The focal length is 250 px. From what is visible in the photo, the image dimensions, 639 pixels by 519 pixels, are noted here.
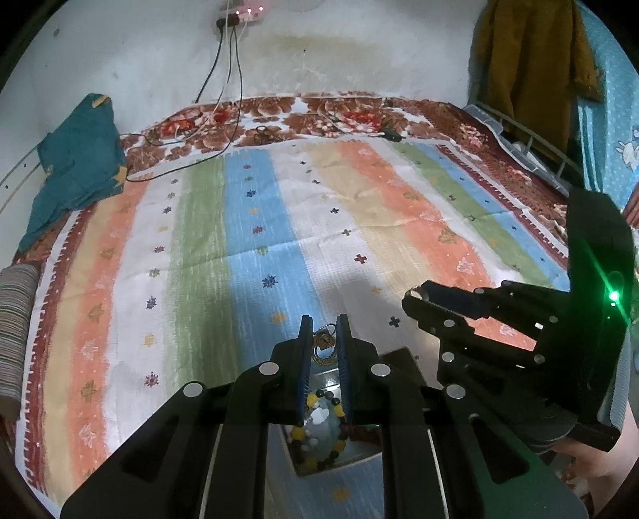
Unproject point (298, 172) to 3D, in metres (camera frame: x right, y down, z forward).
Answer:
(-0.060, -0.212, 0.543)

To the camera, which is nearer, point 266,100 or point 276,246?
point 276,246

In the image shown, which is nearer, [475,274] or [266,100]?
[475,274]

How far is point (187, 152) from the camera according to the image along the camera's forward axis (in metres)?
0.607

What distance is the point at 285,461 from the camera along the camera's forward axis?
188mm

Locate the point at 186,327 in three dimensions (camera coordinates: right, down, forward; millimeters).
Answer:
(-182, 85, 280)

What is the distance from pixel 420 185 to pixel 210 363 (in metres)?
0.571

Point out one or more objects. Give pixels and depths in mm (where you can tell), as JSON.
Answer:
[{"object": "clear jewelry box", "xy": [319, 459]}, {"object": "striped bedspread", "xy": [239, 223], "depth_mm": 422}, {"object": "teal cloth", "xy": [75, 163]}, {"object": "yellow garment", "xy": [531, 60]}]

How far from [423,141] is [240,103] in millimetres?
701

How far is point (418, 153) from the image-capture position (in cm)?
68.7

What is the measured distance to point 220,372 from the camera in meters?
0.249

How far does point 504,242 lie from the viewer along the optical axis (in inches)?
17.63

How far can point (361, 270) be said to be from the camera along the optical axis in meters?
0.365

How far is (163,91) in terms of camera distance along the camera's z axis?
0.602m

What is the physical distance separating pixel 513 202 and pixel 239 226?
0.774 m

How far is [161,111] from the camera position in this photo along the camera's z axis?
65.9 centimetres

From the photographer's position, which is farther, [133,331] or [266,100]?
[266,100]

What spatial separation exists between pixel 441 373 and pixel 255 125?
33.37 inches
